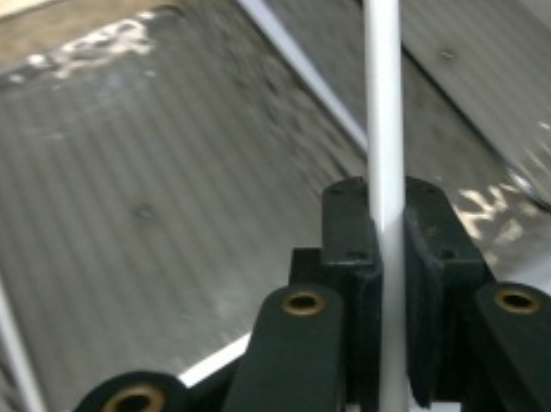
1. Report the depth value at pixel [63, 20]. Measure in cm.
Estimated at 30.5 cm.
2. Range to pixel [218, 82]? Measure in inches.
I'd estimate 11.6 in.
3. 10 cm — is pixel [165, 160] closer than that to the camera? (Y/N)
N
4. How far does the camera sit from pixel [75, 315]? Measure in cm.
Roughly 23.5 cm.
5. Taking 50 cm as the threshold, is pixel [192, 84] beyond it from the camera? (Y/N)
N
